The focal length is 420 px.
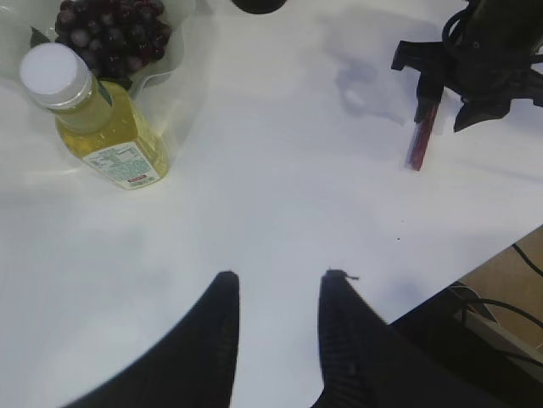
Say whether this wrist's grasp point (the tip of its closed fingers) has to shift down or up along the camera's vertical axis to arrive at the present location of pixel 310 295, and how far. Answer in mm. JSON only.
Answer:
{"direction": "down", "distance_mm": 79}

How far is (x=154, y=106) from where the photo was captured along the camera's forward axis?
1.596 feet

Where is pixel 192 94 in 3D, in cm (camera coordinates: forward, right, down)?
(49.1, -9.3, -11.2)

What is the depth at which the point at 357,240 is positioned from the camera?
455 millimetres

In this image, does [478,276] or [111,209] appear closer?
[111,209]

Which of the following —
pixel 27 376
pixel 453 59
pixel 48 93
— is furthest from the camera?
pixel 27 376

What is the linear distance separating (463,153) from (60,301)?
46.6cm

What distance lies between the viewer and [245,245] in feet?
1.479

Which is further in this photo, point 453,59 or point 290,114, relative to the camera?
point 290,114

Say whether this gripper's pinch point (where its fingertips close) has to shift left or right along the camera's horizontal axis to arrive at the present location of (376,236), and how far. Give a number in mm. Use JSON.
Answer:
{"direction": "right", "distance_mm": 112}

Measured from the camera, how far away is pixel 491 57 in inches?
12.91

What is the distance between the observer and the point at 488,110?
37.4cm

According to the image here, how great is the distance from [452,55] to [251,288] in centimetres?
29.0

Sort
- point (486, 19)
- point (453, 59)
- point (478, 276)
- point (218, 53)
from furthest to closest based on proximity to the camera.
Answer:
1. point (478, 276)
2. point (218, 53)
3. point (453, 59)
4. point (486, 19)

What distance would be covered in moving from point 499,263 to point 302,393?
98.4 cm

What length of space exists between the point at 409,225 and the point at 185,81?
30.5 cm

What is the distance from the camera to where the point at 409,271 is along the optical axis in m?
0.449

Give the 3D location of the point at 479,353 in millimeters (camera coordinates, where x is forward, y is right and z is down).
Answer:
(747, 369, 288)

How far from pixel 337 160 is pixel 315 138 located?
0.118ft

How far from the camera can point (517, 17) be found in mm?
296

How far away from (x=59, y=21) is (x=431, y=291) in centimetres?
46.2

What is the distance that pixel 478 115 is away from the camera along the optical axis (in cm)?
38.1

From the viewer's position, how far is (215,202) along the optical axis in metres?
0.461

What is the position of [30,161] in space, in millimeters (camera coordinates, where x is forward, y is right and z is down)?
(469, -269, -32)

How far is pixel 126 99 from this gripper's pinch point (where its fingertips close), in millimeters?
282

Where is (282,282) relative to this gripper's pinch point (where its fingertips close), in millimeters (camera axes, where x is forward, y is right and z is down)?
(322, 10, 66)

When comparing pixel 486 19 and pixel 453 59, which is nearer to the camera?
pixel 486 19
